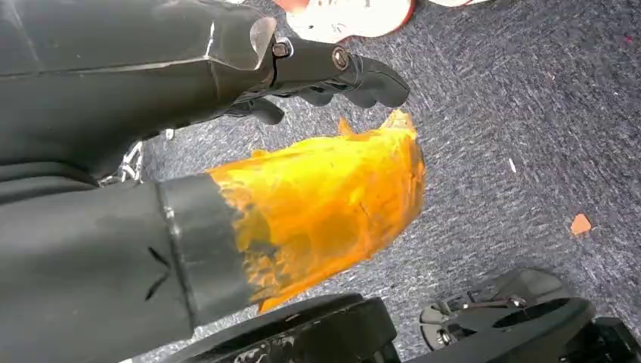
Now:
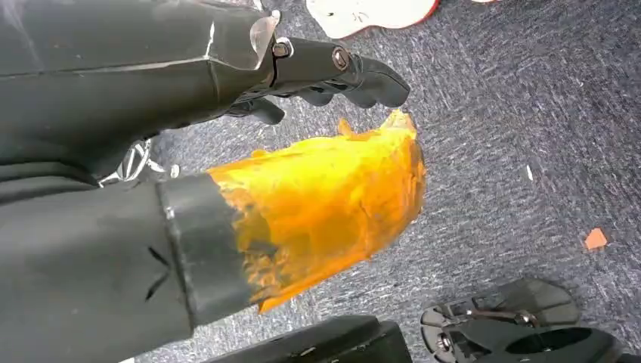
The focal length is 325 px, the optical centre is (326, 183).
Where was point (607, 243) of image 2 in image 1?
[591, 227]
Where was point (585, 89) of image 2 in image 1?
[557, 82]
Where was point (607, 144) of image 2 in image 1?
[582, 132]
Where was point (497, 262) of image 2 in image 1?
[488, 255]
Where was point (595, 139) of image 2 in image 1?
[570, 128]
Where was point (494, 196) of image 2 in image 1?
[481, 190]
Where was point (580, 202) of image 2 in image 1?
[563, 190]
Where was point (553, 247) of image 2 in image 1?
[541, 236]
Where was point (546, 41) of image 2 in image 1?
[516, 40]
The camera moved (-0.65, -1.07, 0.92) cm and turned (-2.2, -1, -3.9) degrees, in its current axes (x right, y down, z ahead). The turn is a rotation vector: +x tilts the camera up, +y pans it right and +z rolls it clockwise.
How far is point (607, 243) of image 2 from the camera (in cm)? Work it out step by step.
Match in image 1: (591, 227)
Lens distortion: small
Without the rotation = (591, 227) rotated by (2.2, 1, 3.9) degrees = (596, 233)
Parallax in x = 596 - 607 = -11 px
Pixels from centre = 596 - 326 = 270 px
Depth = (focal length * move right - pixels from centre * move ahead) / parallax = (325 * (-0.65) - 270 * 0.92) / (-11) = (-211.25 - 248.4) / (-11) = -459.65 / (-11) = 41.8 cm
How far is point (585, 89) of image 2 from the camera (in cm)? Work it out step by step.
Match in image 1: (557, 82)
Lens distortion: small
Without the rotation = (557, 82) rotated by (2.2, 1, 3.9) degrees = (575, 83)
Parallax in x = 575 - 585 = -10 px
Pixels from centre = 575 - 326 = 249 px
Depth = (focal length * move right - pixels from centre * move ahead) / parallax = (325 * (-0.65) - 249 * 0.92) / (-10) = (-211.25 - 229.08) / (-10) = -440.33 / (-10) = 44.0 cm
